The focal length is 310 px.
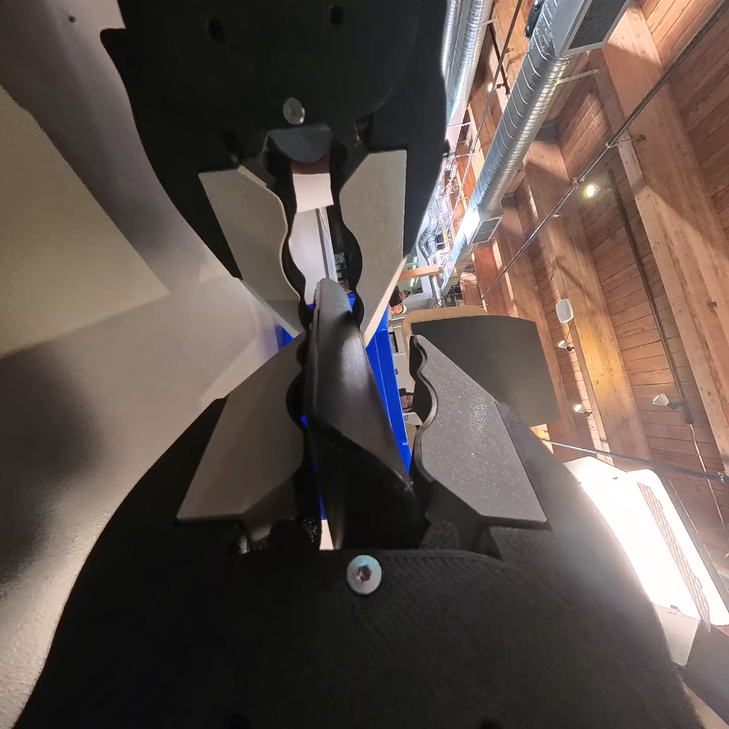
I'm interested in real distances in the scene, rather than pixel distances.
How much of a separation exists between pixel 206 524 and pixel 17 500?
49mm

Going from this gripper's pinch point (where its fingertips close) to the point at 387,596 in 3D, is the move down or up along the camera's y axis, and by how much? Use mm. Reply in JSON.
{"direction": "down", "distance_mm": 51}

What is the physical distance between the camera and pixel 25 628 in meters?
0.07

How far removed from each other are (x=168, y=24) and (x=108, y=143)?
6.5 cm

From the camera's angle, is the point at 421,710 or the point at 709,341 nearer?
the point at 421,710

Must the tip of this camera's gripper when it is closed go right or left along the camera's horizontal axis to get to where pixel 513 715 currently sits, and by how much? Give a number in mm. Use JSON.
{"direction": "right", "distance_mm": 19}

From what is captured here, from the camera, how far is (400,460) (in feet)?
0.23

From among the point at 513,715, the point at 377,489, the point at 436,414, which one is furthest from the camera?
the point at 436,414

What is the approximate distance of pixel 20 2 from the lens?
0.09m

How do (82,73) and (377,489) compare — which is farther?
(82,73)

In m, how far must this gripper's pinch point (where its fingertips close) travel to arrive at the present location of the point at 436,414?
0.07

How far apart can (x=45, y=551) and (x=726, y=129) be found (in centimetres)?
352.9

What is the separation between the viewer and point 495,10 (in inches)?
157.85

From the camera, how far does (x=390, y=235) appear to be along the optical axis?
4.87 inches

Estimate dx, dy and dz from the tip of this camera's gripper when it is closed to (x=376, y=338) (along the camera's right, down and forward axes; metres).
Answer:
(0.023, -0.032, 0.390)

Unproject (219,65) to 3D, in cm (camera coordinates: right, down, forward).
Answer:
(-3.8, -7.9, 8.1)

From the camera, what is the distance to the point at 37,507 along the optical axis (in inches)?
2.91

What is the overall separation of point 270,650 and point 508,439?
0.07 meters

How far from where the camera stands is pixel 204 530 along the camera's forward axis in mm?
60

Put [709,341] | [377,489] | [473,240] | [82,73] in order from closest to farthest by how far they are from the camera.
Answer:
[377,489], [82,73], [709,341], [473,240]

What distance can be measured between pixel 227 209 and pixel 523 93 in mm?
3820

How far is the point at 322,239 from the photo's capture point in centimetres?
65.9

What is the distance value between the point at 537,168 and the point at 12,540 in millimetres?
4790

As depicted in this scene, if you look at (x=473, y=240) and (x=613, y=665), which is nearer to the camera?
(x=613, y=665)

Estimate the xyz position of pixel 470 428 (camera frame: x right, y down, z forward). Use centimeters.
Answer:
(2.9, 1.8, 8.4)

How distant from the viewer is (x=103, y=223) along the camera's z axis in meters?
0.11

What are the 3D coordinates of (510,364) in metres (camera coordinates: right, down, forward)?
(0.369, 0.000, 0.772)
